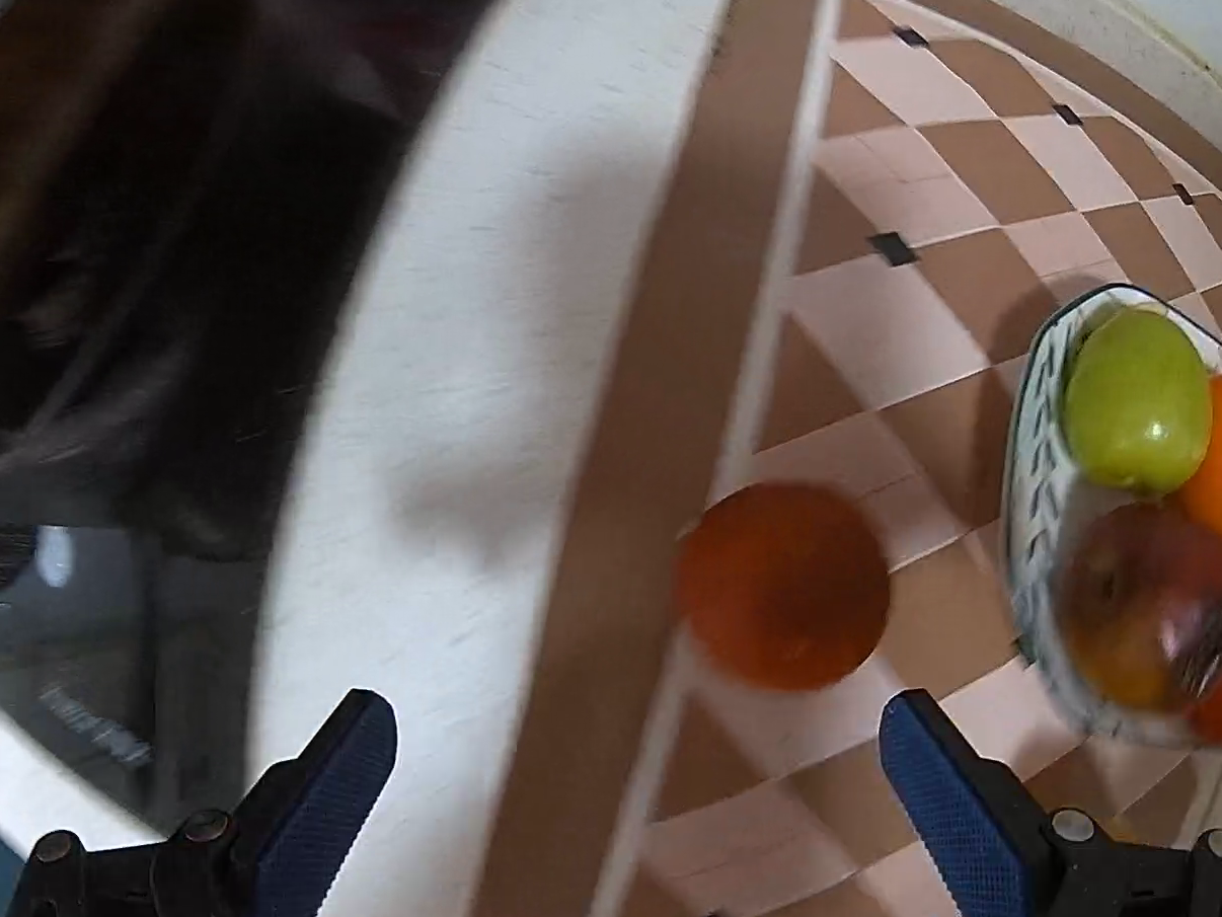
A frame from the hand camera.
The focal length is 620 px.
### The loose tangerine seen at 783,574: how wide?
about 2.0 inches

